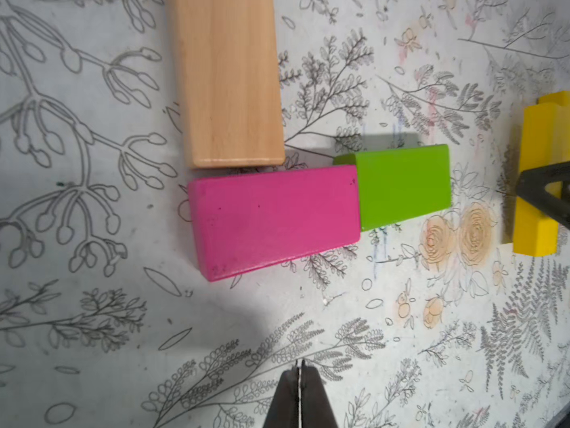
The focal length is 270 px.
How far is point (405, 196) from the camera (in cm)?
12.0
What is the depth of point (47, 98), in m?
0.070
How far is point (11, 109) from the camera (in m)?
0.067
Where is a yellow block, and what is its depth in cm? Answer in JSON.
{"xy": [550, 129], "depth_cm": 17.0}
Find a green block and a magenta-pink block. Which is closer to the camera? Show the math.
Green block: at (404, 184), depth ≈ 11.9 cm
Magenta-pink block: at (267, 219), depth ≈ 8.7 cm
Depths: 8.7 < 11.9
Closer: magenta-pink block
